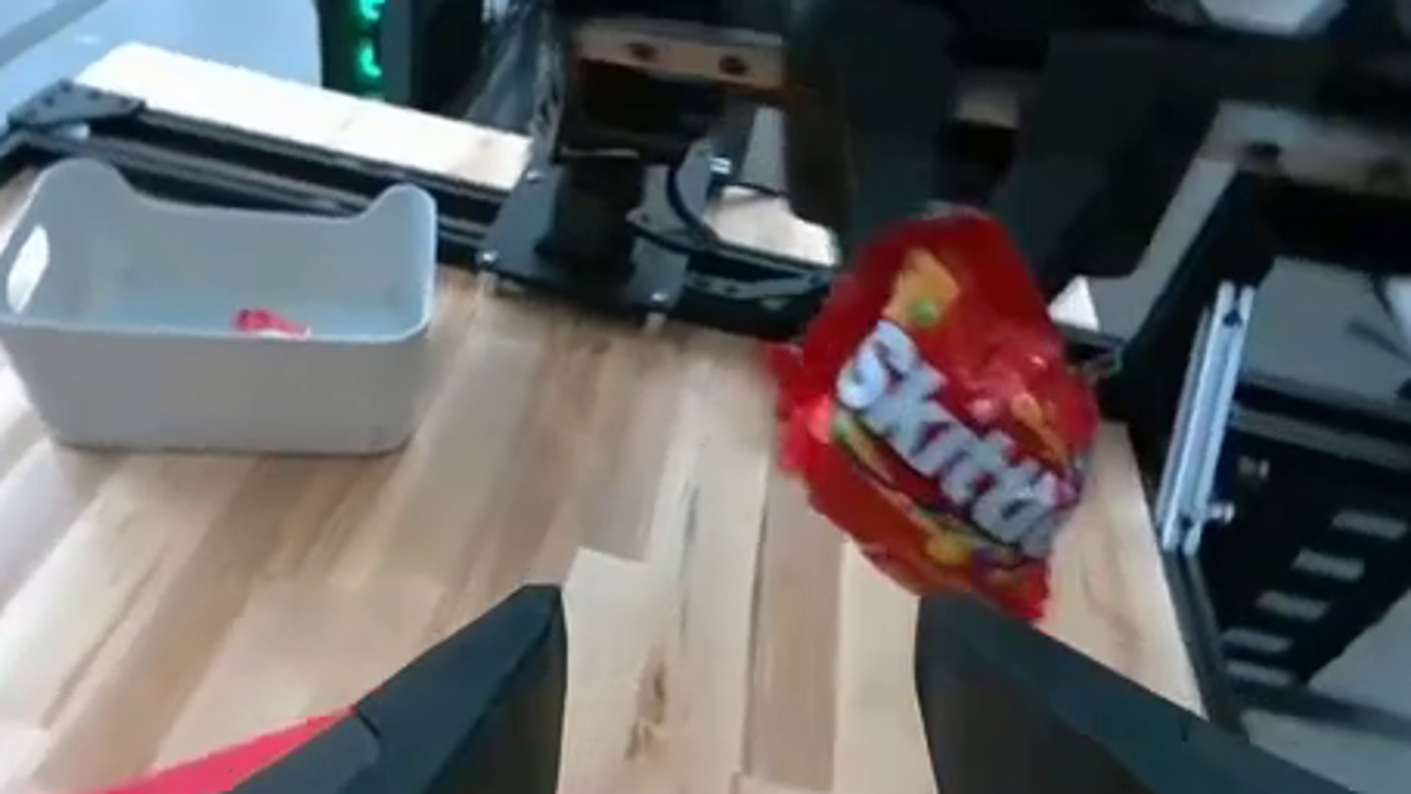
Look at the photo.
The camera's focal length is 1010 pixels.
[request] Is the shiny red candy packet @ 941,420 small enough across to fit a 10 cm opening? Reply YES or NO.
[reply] YES
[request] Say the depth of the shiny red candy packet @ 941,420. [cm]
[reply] 14.1 cm
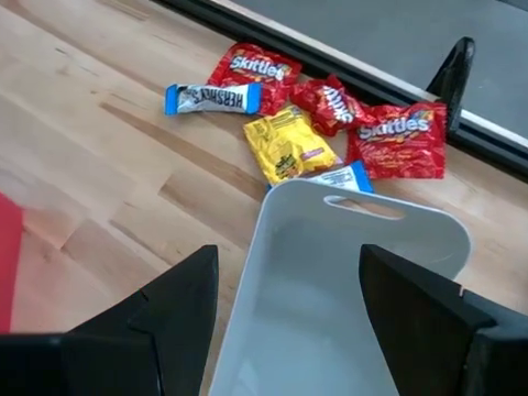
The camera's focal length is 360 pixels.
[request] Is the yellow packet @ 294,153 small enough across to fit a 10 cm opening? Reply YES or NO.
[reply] YES
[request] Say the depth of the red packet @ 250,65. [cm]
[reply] 36.1 cm
